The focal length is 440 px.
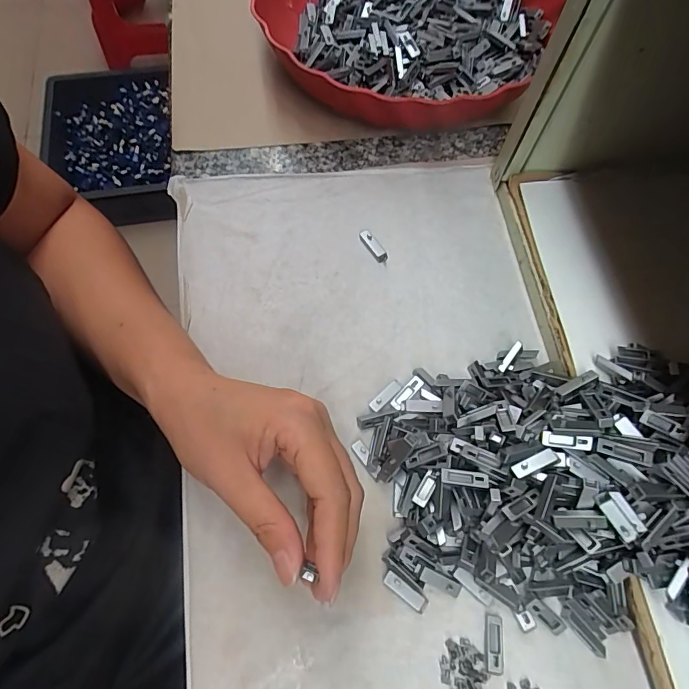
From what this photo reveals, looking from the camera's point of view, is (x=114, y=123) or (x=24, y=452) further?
(x=114, y=123)

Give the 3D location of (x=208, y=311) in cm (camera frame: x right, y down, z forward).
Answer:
(-8.8, -2.2, 28.9)

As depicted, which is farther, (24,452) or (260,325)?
(260,325)

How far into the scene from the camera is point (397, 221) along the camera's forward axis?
1.037 feet

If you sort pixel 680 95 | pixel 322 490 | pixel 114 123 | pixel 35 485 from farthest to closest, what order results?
pixel 114 123, pixel 680 95, pixel 35 485, pixel 322 490

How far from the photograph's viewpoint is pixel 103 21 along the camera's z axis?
3.962 ft

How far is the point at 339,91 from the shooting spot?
29.8cm

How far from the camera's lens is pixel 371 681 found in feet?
0.71

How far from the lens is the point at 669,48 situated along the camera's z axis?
0.780ft

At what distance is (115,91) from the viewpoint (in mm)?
1157

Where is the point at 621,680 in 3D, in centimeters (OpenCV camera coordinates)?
(13.8, 16.8, 21.9)

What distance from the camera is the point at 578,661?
22.1 cm

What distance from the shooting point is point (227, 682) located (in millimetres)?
215

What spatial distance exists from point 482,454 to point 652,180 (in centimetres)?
24.4

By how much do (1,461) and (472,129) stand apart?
362 mm

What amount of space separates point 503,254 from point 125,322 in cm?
24.7

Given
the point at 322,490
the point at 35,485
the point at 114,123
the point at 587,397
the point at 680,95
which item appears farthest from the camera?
the point at 114,123

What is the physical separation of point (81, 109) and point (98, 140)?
0.537 ft

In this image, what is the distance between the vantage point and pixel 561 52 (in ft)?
0.74

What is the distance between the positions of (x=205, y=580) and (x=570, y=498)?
0.19 metres

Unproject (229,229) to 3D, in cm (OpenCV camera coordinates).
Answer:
(-8.1, -8.1, 31.3)

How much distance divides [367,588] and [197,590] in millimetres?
88
